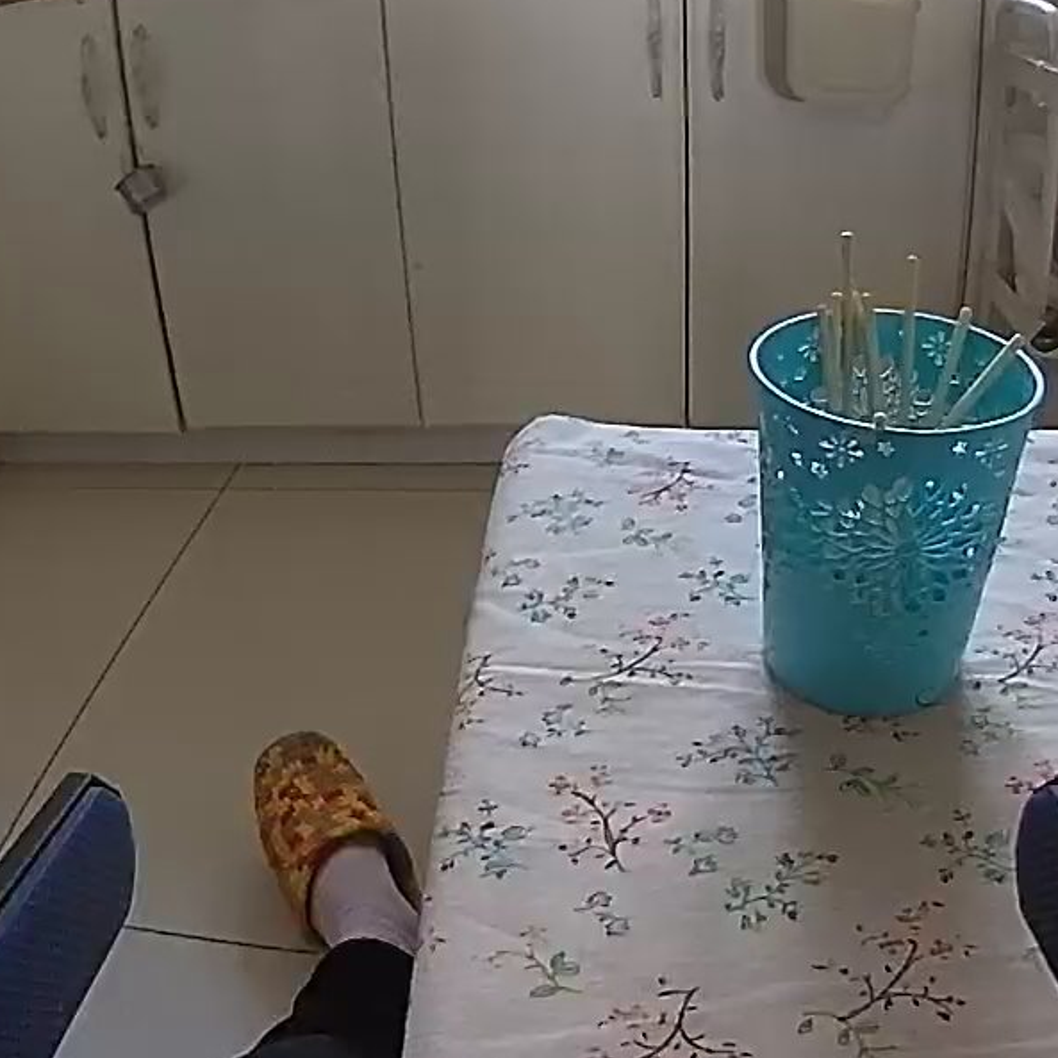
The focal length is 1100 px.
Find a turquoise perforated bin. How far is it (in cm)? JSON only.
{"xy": [894, 532], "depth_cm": 44.0}
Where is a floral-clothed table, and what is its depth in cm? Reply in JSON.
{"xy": [935, 925], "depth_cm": 38.5}
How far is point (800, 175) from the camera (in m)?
1.331
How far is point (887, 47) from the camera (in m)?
1.138
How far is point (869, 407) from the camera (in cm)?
51.3
